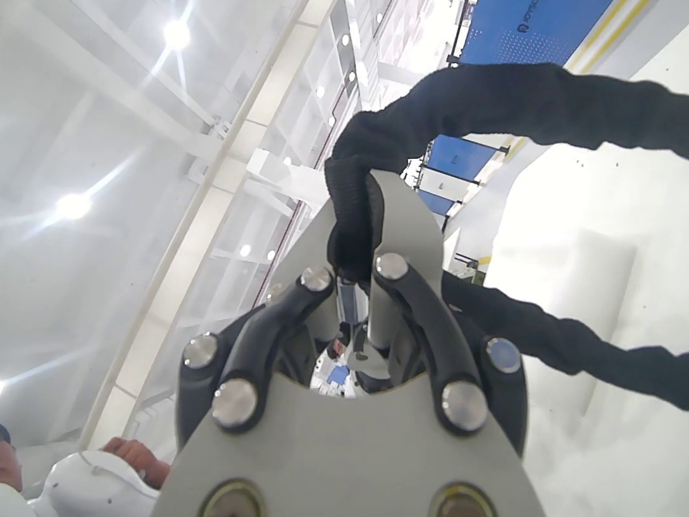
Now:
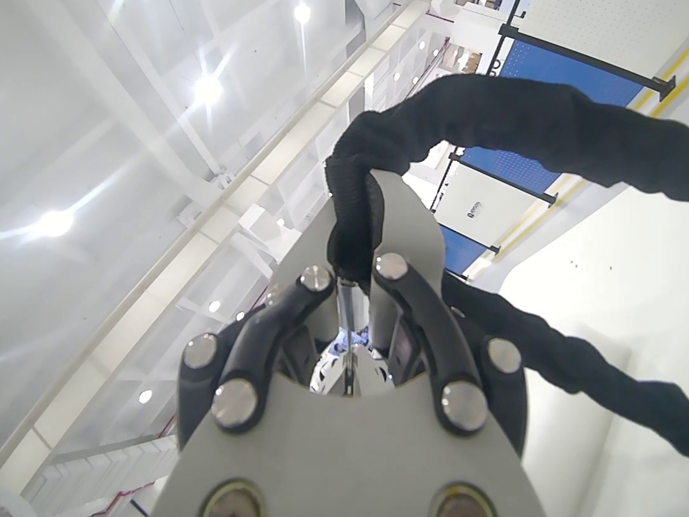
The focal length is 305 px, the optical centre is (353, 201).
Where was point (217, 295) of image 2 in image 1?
[245, 240]
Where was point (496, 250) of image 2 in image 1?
[506, 151]
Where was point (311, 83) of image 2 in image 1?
[285, 4]
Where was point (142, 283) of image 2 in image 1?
[173, 243]
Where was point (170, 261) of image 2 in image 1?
[192, 218]
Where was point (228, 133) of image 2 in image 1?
[212, 80]
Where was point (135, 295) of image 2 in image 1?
[170, 255]
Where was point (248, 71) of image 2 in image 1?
[215, 5]
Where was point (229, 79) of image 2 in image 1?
[197, 18]
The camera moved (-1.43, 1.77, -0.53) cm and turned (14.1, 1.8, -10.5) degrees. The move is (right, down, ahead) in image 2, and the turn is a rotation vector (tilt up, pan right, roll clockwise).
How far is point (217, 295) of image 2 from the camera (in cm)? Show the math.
Match in image 1: (245, 240)
Lens distortion: small
With the camera's turn undone = (245, 240) rotated by (-14.1, -1.8, 10.5) degrees = (215, 298)
Disparity in y = 298 − 295 = 3 px, too small to triangulate
Estimated depth ≈ 502.4 cm
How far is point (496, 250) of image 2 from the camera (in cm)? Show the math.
Match in image 1: (506, 151)
Lens distortion: small
With the camera's turn undone = (506, 151) rotated by (-14.1, -1.8, 10.5) degrees = (494, 254)
Disparity in y = 254 − 250 = 4 px, too small to triangulate
Estimated depth ≈ 410.2 cm
